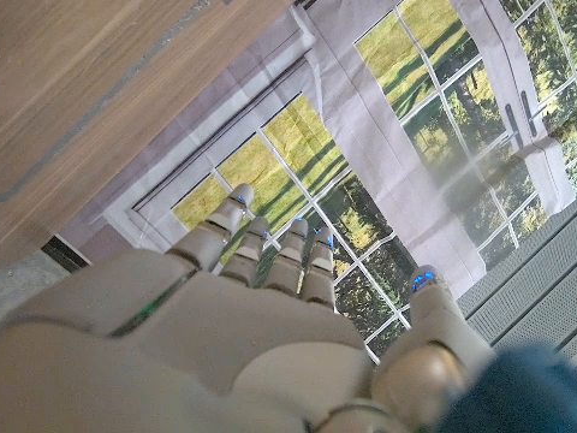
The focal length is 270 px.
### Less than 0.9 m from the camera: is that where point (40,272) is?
Yes.

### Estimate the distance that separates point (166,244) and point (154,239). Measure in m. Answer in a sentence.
From point (166,244) to point (154,239) it is 0.026 m.

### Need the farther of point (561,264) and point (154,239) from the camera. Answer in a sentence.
Ranking point (561,264) and point (154,239) by depth, the farther comes out as point (561,264).

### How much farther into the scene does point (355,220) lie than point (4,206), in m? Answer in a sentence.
Measured from the camera, point (355,220) sits behind point (4,206) by 0.286 m.

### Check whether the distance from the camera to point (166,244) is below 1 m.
Yes.

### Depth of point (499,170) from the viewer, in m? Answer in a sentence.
The z-distance from the camera to point (499,170) is 0.660 m.

